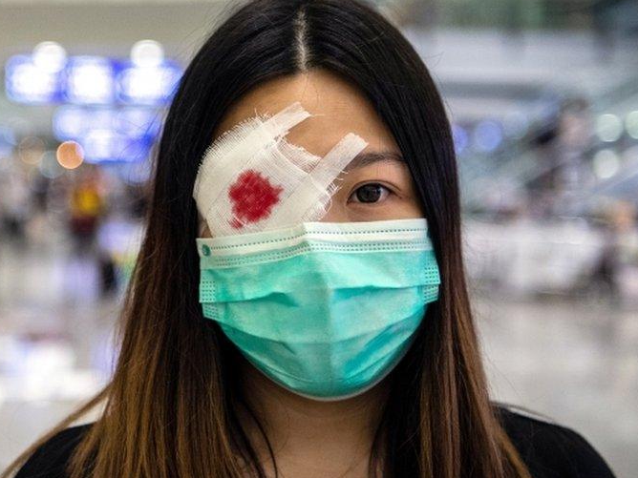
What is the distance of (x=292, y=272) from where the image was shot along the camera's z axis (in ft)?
4.39

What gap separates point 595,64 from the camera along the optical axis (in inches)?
675

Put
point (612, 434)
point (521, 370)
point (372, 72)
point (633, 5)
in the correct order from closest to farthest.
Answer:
1. point (372, 72)
2. point (612, 434)
3. point (521, 370)
4. point (633, 5)

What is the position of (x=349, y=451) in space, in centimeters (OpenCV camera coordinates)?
(5, 32, 141)

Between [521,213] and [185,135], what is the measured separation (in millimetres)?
12429

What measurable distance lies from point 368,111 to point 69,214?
13470 millimetres

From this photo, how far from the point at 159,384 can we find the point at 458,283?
18.5 inches

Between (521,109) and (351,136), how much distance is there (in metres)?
19.2

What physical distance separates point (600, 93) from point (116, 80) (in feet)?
26.8

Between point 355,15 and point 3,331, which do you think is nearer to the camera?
point 355,15

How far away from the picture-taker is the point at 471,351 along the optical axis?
1.39m

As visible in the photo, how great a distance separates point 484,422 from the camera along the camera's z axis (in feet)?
4.42

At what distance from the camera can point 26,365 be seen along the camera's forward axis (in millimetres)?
7216

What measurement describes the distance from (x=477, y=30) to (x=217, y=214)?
1573 centimetres

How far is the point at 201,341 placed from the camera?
4.61ft

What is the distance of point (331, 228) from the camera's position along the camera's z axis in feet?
4.42

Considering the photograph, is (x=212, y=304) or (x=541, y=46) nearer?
(x=212, y=304)

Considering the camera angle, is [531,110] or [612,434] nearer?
[612,434]

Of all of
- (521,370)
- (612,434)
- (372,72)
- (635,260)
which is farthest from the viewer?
(635,260)

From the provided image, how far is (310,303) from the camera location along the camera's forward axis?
135 centimetres

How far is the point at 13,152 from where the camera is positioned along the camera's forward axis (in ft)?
80.5

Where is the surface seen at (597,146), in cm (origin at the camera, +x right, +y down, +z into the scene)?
(449, -149, 1519)

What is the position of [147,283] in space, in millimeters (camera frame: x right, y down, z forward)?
(-263, 69, 1429)
